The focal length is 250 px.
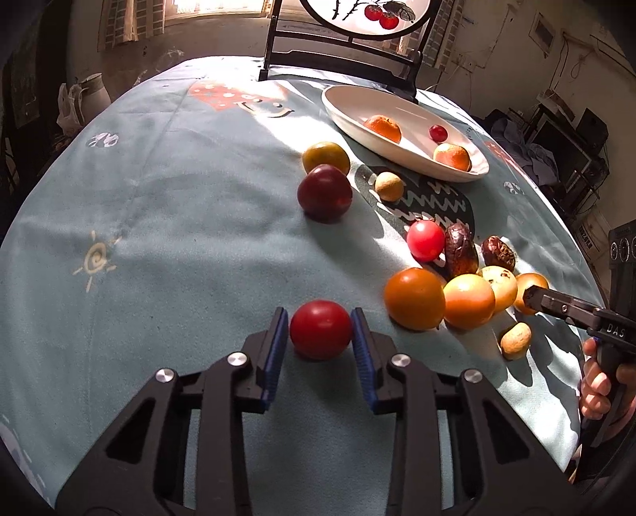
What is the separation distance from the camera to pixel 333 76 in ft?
1.629

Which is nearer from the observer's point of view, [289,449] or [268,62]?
[289,449]

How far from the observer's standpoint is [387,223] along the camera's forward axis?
194 mm

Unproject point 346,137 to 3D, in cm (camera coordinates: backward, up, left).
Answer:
(-26.2, 13.3, -3.3)

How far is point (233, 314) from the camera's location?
123 millimetres

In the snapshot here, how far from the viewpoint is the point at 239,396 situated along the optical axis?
0.064m

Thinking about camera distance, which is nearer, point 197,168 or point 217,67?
point 197,168

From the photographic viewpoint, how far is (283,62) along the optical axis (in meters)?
0.405

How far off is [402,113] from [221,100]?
0.300m

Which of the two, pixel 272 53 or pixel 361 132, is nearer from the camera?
pixel 361 132

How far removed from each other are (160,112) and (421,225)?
12.82 inches

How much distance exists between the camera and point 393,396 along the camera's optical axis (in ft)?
0.209

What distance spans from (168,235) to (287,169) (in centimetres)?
11.6

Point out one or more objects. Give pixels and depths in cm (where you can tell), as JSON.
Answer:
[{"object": "worktop", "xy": [158, 237], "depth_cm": 13.9}, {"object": "bright window", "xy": [214, 8]}, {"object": "pale blue printed tablecloth", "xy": [167, 206], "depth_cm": 15.4}, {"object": "white jug", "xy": [93, 93]}, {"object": "white oval plate", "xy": [346, 115]}]

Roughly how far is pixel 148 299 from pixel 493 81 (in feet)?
5.711

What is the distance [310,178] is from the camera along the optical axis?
15.9cm

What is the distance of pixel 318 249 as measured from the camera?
6.38 inches

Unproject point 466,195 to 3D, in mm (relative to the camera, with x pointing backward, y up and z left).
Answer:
(-259, 70, -186)
